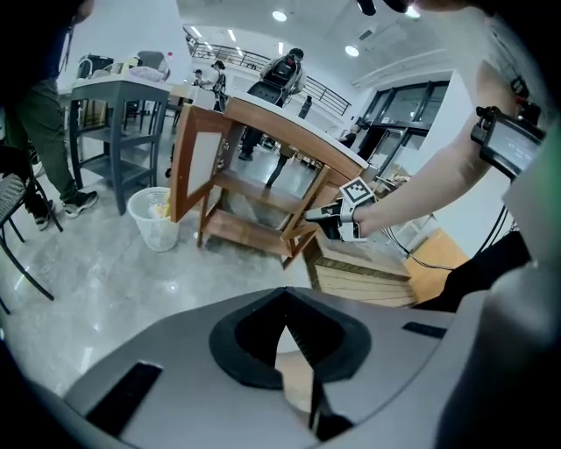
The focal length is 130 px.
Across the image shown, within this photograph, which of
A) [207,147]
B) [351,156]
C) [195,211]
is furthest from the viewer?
[195,211]

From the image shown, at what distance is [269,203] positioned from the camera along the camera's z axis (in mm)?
592

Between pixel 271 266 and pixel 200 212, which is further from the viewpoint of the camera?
pixel 271 266

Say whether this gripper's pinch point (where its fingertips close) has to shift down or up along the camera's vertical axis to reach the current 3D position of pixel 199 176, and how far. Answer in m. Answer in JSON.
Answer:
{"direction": "up", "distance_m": 0.197}

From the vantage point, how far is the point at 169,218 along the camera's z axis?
20.00 inches

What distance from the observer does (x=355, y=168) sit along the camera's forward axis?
1.619 feet

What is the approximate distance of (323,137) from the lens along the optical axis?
42.0 cm

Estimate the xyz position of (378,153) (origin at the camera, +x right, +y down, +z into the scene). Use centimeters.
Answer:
(277.8, -207.1, 310.1)

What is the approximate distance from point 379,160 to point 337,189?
151.48 inches

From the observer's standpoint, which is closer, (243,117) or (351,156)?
(243,117)

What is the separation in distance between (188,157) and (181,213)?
15.3 centimetres

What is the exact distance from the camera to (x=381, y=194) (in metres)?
2.21

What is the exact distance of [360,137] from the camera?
3.69 meters

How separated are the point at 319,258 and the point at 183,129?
92.9cm

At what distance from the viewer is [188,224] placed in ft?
2.50

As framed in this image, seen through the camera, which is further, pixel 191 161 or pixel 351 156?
pixel 351 156

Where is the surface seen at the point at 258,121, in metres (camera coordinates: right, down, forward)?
(-0.083, -0.347, 0.379)

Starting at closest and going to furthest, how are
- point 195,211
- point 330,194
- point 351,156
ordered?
1. point 351,156
2. point 330,194
3. point 195,211

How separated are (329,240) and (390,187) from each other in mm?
1850

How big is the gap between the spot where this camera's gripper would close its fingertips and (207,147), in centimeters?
40.8

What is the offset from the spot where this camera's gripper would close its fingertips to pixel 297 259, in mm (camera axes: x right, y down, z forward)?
(107, 218, 890)

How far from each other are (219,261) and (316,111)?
6.39m

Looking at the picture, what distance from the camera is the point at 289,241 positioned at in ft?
2.98

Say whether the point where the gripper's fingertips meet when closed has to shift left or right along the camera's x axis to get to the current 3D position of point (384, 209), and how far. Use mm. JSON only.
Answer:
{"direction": "right", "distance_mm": 232}

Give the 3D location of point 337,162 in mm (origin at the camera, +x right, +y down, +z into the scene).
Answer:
(216, -244, 479)

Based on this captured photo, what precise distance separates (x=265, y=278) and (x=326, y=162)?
0.69 m

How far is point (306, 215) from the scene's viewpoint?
1.252ft
